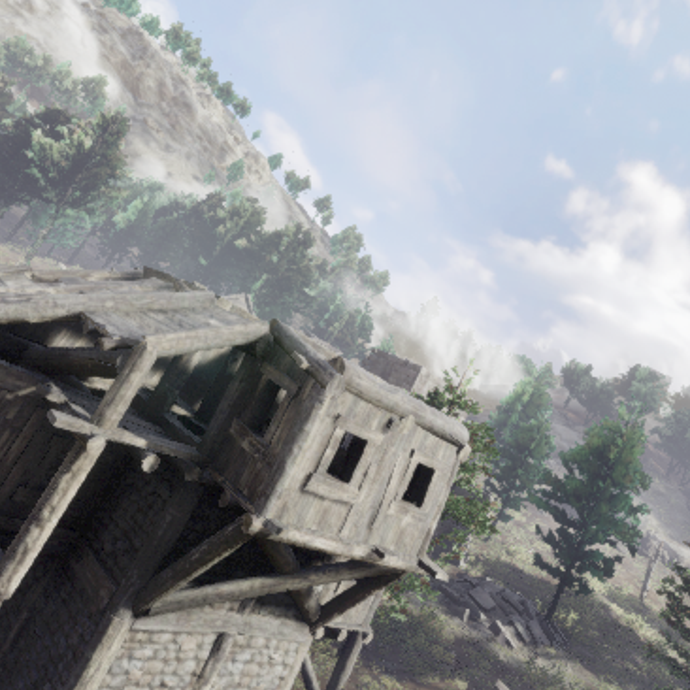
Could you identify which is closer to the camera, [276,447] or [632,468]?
[276,447]

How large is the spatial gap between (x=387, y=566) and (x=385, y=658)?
1064 centimetres

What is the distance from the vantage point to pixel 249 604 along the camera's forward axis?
13.8m

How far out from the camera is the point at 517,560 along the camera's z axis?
124ft

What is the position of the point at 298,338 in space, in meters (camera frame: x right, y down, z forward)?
(-0.83, -0.16, 12.27)

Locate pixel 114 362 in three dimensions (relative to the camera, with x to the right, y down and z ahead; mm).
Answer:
(-3940, 273, 11258)

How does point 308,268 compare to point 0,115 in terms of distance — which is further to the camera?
point 308,268

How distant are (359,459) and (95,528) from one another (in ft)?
19.6

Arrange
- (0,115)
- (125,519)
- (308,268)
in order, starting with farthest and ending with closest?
1. (308,268)
2. (0,115)
3. (125,519)

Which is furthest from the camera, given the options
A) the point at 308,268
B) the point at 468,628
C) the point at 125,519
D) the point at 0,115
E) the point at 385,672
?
the point at 308,268

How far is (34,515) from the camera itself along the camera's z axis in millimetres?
10924

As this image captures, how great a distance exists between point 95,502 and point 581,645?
24665 mm

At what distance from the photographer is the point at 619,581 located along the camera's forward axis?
145ft

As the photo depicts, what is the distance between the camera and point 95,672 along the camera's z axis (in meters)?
12.0

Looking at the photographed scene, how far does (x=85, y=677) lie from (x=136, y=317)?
652 centimetres

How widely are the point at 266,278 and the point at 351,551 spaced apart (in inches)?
2264

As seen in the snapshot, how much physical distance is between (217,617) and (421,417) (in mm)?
5872

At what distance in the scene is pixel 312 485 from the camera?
37.0 ft

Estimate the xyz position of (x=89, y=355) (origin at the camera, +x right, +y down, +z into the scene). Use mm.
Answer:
(-4638, 148, 12006)

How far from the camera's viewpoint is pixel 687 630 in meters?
21.5

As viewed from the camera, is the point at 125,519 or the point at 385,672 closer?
the point at 125,519

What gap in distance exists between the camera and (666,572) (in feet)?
178

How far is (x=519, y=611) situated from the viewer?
27.8 metres
